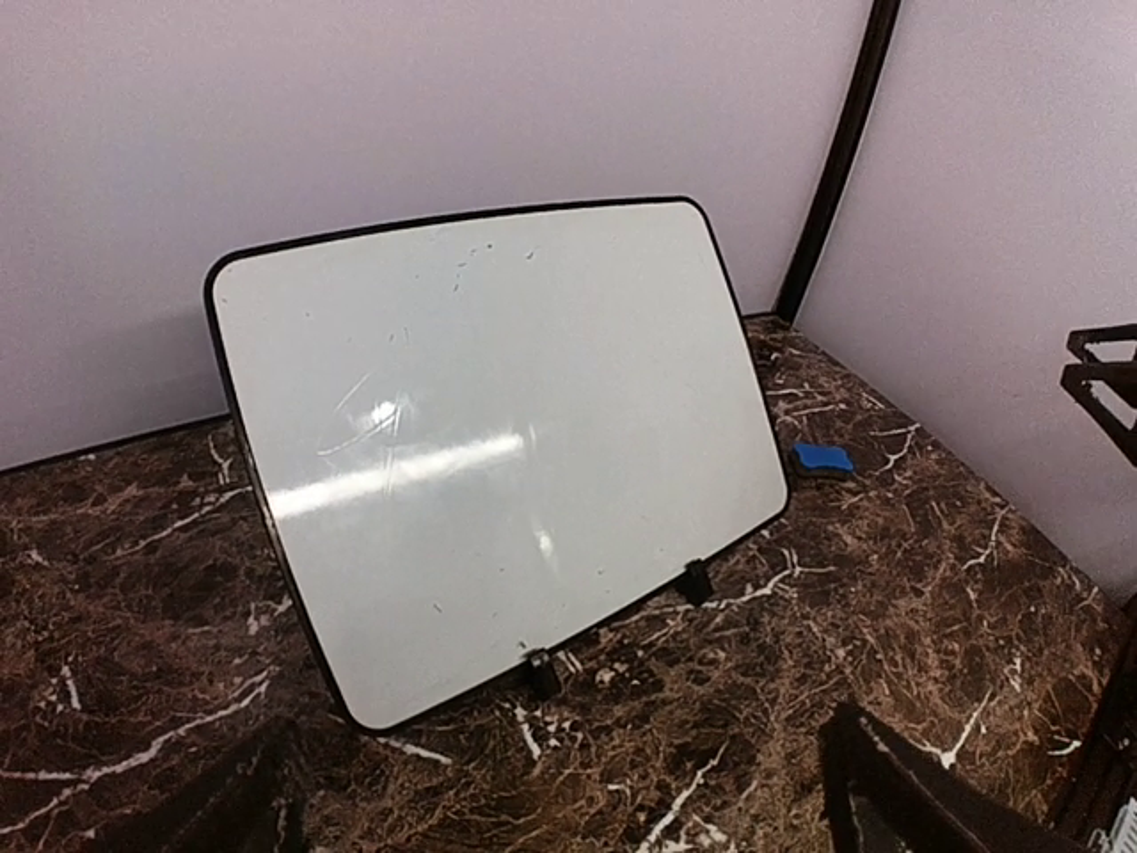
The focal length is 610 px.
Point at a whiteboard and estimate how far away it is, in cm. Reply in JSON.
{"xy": [503, 422], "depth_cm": 39.0}
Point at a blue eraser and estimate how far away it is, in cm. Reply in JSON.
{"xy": [814, 457], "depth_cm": 61.3}
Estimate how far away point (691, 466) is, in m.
0.467
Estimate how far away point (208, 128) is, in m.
0.402
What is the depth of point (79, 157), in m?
0.350
